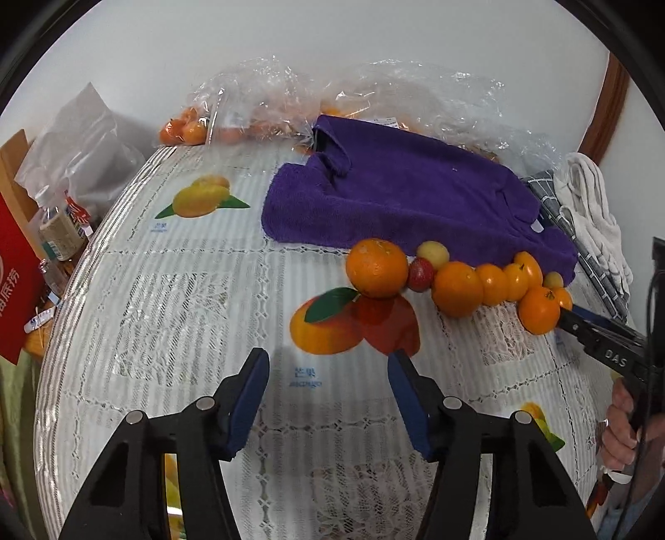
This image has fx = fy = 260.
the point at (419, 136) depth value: 0.294 m
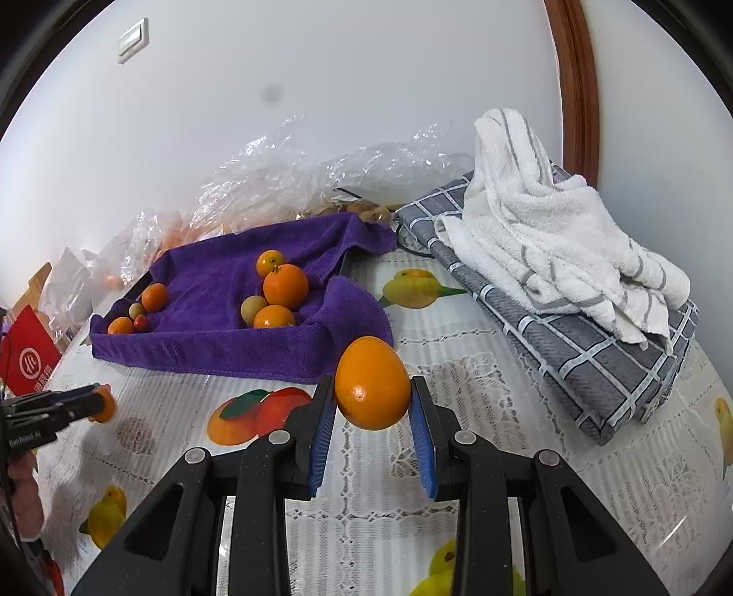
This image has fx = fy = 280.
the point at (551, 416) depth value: 0.136 m
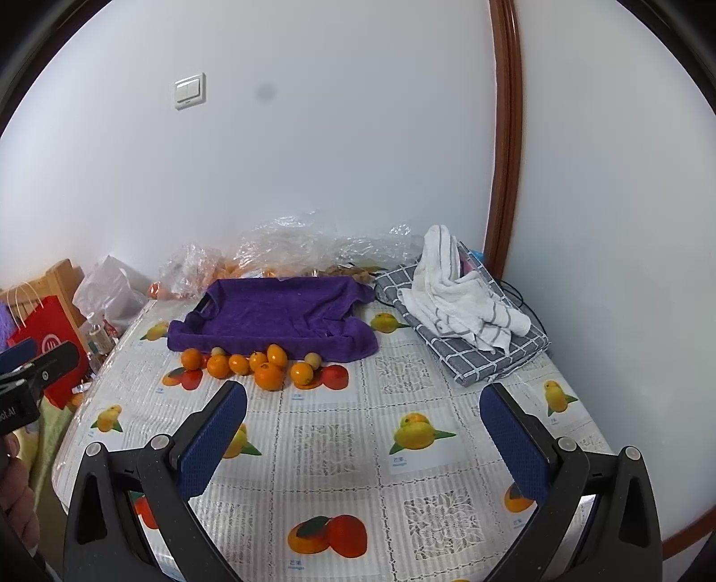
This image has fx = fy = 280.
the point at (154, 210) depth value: 0.572 m
